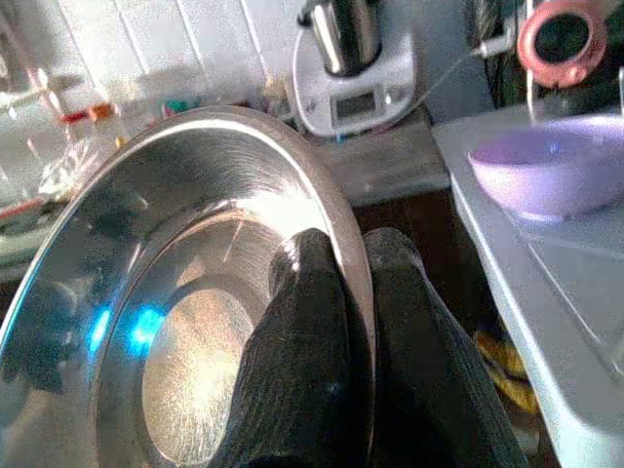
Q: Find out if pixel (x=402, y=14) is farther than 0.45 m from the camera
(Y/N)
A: Y
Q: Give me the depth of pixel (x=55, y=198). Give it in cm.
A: around 105.2 cm
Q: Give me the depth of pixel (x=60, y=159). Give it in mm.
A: around 1062 mm
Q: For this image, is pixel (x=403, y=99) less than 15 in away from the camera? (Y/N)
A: N
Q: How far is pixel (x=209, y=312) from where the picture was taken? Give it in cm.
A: around 15.4 cm
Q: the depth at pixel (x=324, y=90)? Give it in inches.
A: around 37.2 in
